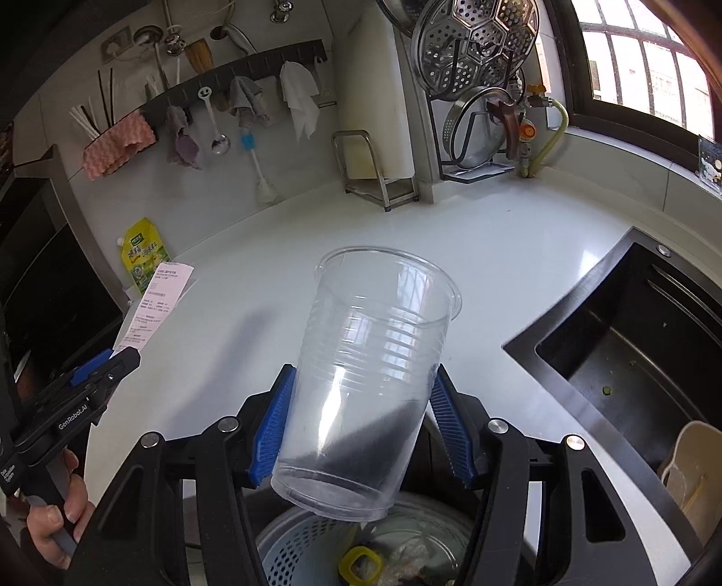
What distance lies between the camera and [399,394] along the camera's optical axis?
3.97 inches

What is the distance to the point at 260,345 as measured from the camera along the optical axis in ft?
1.041

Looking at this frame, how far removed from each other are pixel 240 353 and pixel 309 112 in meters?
0.500

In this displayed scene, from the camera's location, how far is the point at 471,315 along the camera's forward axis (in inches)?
10.93

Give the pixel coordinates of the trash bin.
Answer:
(311, 541)

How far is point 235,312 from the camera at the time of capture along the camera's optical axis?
38.5cm

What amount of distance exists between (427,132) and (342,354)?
0.493 meters

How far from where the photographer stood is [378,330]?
10.4 centimetres

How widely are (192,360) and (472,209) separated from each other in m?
0.526

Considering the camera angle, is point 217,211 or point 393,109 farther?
point 217,211

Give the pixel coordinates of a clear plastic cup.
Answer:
[370, 374]

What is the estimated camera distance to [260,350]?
1.026ft

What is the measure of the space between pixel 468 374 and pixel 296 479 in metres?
0.181

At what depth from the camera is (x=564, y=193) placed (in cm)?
45.9

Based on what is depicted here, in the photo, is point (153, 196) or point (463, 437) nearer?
point (463, 437)

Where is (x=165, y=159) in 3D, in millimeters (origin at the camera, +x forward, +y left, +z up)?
(452, 457, 344)

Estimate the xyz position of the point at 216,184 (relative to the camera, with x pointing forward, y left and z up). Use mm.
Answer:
(548, 347, 293)

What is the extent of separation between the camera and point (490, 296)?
0.951 ft

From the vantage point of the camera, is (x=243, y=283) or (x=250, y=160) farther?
(x=250, y=160)
